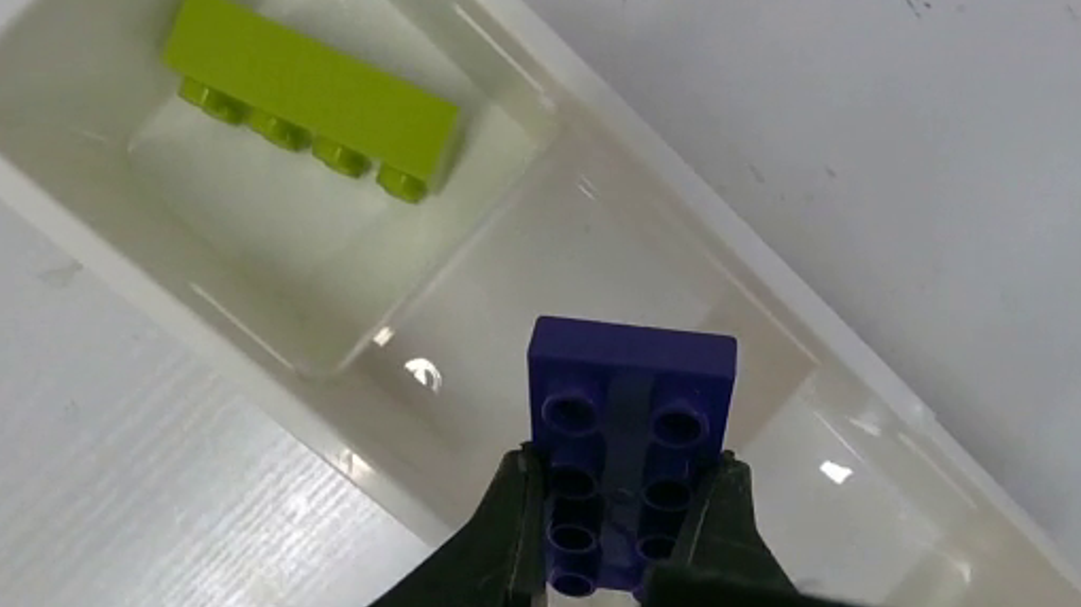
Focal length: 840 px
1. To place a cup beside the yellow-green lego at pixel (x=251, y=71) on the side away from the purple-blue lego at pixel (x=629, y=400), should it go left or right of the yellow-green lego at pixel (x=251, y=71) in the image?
left
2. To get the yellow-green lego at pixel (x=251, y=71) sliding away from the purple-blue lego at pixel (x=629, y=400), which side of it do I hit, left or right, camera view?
right
